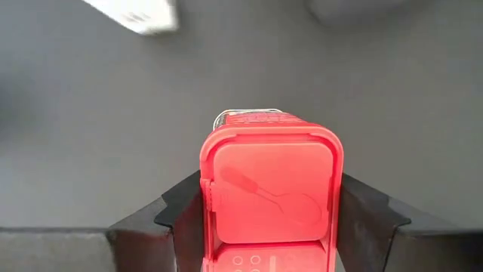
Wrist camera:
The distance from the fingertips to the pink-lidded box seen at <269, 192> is 0.03m.
